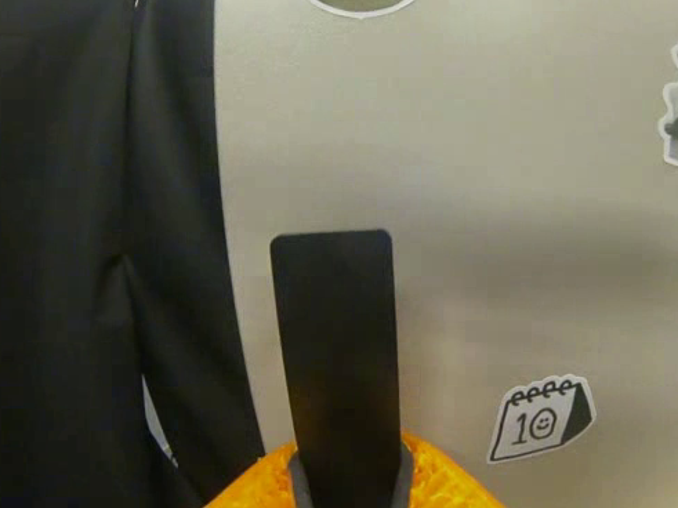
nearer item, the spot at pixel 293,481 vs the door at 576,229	the spot at pixel 293,481
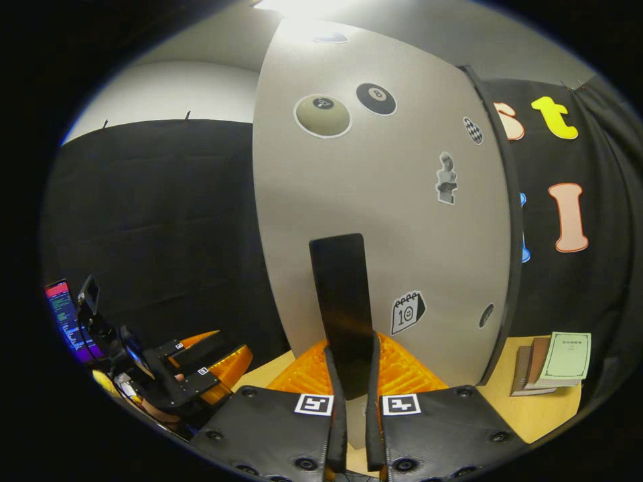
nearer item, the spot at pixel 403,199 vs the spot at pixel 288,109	the spot at pixel 288,109
